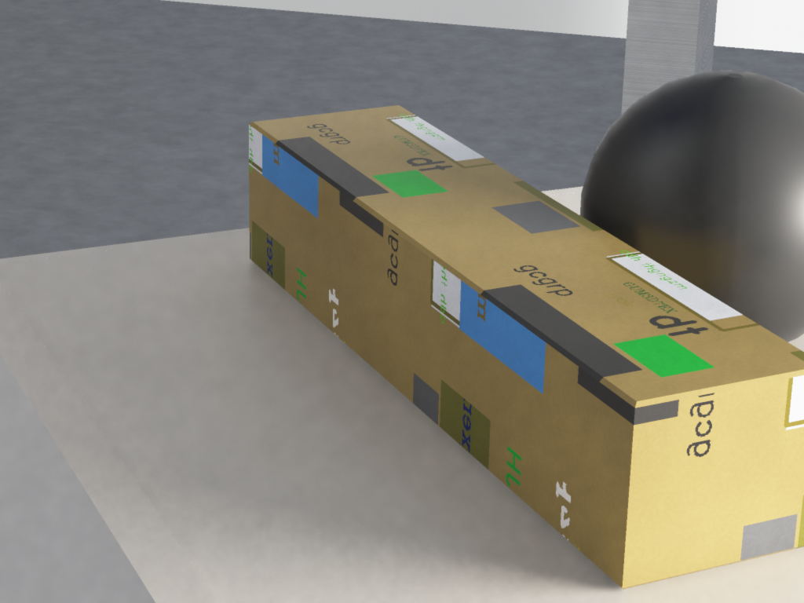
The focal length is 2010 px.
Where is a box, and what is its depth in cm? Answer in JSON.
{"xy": [538, 341], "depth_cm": 38.8}
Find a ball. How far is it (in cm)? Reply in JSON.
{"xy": [712, 190], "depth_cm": 43.7}
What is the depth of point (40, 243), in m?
3.693
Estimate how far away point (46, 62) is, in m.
4.855
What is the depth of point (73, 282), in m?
0.512
